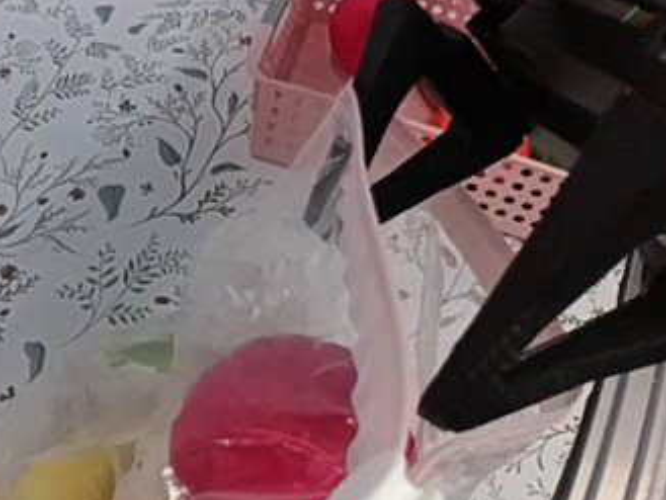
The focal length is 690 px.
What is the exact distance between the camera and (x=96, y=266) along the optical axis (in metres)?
0.43

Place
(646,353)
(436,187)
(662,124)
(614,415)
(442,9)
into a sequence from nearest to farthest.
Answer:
(662,124) → (646,353) → (436,187) → (614,415) → (442,9)

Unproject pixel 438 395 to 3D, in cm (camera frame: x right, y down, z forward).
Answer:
(2.3, 3.1, 14.4)

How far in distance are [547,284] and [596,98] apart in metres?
0.04

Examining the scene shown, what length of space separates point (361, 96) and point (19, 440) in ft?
0.91

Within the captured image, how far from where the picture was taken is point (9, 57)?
0.52 m

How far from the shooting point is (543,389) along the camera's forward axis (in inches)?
5.83

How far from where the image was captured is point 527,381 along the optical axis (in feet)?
0.48

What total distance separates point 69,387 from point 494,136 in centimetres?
27.9

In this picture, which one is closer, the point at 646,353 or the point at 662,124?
the point at 662,124

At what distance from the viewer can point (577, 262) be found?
0.12 meters

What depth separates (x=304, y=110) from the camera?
459 mm

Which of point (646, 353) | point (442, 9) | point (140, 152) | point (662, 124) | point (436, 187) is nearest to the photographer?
point (662, 124)

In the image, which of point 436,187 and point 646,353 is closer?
point 646,353

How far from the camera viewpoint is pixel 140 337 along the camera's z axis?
0.40 meters

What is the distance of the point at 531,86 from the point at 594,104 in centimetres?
6.0

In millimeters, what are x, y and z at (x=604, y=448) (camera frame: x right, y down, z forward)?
(187, 131, 434)

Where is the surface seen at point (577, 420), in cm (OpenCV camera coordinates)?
(16.9, 11.3, 44.3)

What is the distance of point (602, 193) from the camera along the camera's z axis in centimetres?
12.1

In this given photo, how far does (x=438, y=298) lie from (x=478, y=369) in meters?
0.34

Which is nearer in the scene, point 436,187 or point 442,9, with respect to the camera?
point 436,187

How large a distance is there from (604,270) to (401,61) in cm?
10.1

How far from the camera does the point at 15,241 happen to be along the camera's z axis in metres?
0.42
